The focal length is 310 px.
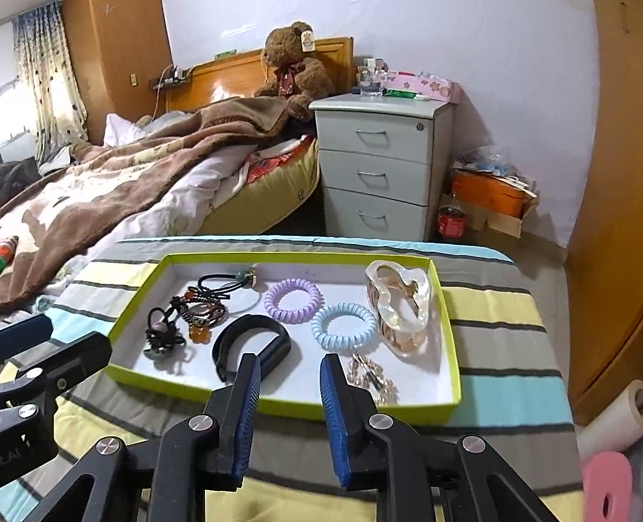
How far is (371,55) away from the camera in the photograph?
1.145 metres

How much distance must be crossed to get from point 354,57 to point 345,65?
10.1 cm

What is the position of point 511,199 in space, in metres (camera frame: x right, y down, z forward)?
(0.700, -0.237, 0.959)

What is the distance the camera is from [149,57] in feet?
5.251

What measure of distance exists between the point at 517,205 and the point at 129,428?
1218 mm

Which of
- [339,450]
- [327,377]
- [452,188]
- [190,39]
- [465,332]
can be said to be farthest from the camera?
[190,39]

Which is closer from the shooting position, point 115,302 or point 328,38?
point 115,302

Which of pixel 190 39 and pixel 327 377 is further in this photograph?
pixel 190 39

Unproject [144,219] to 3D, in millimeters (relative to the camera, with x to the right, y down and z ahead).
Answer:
(-385, -98, 593)

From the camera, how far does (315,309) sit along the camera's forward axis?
0.915ft

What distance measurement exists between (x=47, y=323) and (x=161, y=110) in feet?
7.496

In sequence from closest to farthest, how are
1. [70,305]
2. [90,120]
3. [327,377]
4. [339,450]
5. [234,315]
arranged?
[339,450]
[327,377]
[234,315]
[70,305]
[90,120]

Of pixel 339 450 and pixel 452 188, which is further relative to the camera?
pixel 452 188

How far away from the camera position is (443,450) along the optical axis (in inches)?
2.62

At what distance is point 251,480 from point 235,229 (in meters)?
0.762

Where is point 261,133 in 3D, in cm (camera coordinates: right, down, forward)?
(-20.2, -45.6, 101.2)

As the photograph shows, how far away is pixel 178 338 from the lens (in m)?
0.248

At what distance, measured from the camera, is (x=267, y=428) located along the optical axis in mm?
188

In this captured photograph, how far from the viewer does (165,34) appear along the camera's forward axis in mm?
1611

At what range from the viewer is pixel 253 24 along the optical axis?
52.21 inches

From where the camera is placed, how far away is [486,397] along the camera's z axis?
195 millimetres

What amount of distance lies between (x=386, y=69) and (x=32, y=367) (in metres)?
1.447

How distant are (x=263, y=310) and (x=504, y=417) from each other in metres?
0.229
